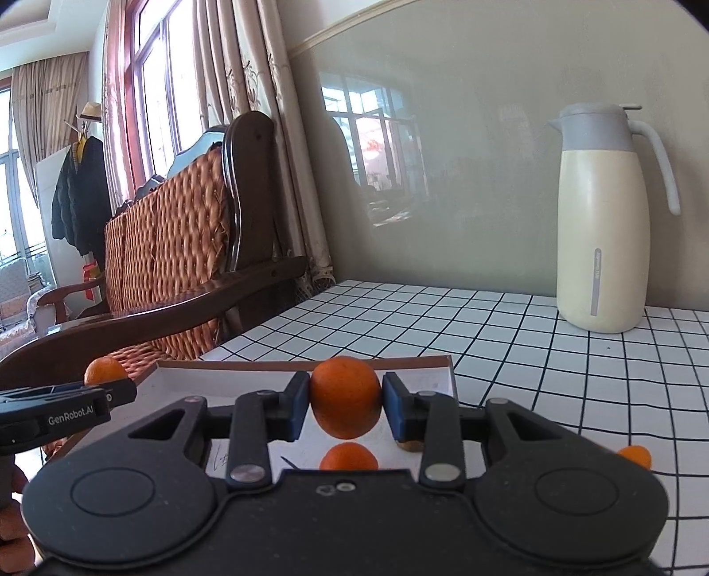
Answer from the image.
The cream thermos jug near 601,221 is at a depth of 0.28 m.
The tray near 426,364 is at a depth of 0.27 m.
From the viewpoint, point 224,145 is farther than the small orange fruit near 349,457 by approximately 0.40 m.
The depth of point 270,113 is 0.62 m.
Taking depth into account, the tray near 426,364 and the cream thermos jug near 601,221 are 0.25 m apart.
Taking the checked tablecloth near 510,337 as the reference, point 245,339 is farther away by 0.13 m.
Comparing how far point 549,363 and point 375,68 are from the camera, the farther is point 375,68.
